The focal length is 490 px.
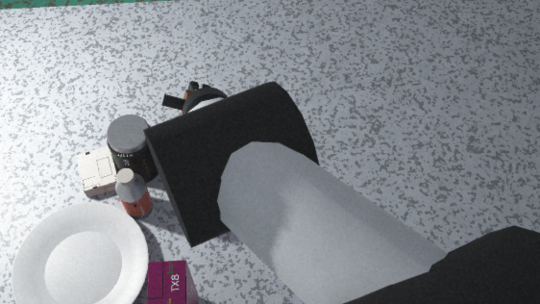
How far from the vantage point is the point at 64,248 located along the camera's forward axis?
91.4 centimetres

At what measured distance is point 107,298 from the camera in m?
0.866

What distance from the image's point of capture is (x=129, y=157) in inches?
35.31

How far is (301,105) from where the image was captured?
1115mm

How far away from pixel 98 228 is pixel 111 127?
204 millimetres

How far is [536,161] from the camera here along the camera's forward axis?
1.058 metres

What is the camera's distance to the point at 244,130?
0.339 meters

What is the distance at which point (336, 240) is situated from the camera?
268 mm

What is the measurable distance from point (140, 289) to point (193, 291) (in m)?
0.126

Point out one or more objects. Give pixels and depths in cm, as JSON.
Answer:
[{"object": "plate", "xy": [80, 264], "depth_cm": 89.9}]

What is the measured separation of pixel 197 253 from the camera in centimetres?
92.5

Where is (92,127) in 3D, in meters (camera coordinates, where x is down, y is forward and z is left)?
(-0.055, 1.066, 0.398)

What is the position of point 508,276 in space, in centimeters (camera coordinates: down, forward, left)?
(5.6, 22.8, -10.6)
